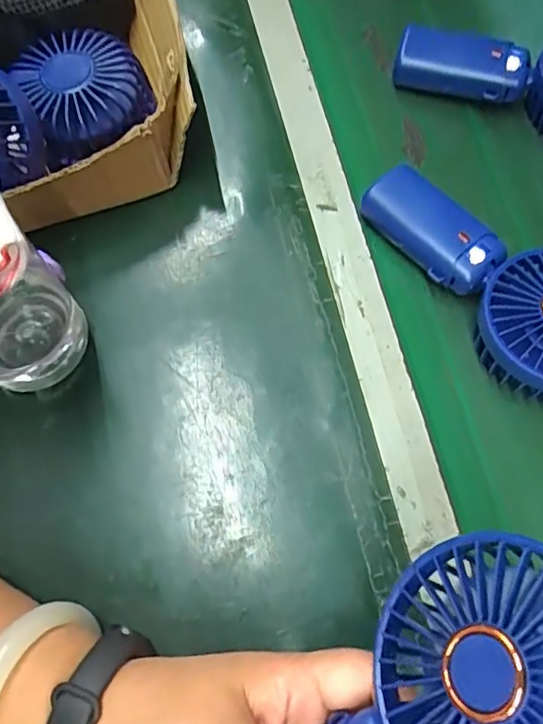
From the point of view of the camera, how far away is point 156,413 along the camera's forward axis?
332 millimetres

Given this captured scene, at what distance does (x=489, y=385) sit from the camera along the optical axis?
354 mm

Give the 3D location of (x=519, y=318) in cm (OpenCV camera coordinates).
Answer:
(14.0, -2.4, 32.4)

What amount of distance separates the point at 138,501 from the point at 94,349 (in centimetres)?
9.3

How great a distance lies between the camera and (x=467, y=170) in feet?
1.517

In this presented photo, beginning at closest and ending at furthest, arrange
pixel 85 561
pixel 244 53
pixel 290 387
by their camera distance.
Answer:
1. pixel 85 561
2. pixel 290 387
3. pixel 244 53

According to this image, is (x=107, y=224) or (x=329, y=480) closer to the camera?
(x=329, y=480)

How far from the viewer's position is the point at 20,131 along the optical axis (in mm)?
333

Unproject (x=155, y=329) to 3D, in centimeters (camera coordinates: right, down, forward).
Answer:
(-6.9, -1.9, 35.2)

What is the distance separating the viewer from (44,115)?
35.0cm

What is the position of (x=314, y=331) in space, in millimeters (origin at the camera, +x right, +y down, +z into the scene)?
(26, -18, 348)

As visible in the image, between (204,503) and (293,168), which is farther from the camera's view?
(293,168)

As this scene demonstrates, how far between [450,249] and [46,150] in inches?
9.84

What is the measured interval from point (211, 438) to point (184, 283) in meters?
0.100

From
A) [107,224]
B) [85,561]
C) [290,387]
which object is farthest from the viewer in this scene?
[107,224]

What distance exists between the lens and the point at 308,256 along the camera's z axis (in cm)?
36.5

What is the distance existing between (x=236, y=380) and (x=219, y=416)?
0.023 metres

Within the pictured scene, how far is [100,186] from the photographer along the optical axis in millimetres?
351

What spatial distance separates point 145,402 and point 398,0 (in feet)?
1.395

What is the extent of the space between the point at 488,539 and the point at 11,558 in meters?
0.242

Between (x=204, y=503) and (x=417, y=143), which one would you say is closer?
(x=204, y=503)

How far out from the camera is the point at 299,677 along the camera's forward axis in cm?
23.0

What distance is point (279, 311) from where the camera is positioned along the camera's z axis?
35.2 cm
